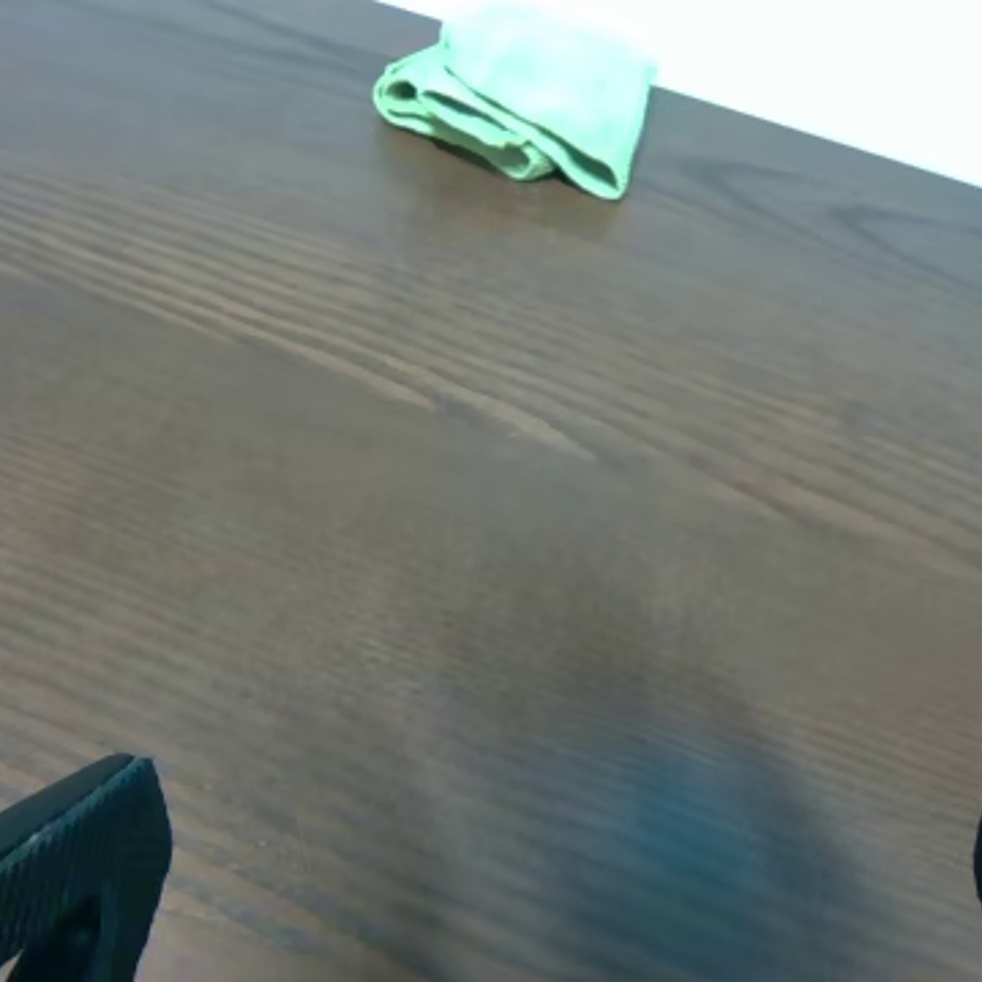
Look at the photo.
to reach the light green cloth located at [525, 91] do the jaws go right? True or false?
false

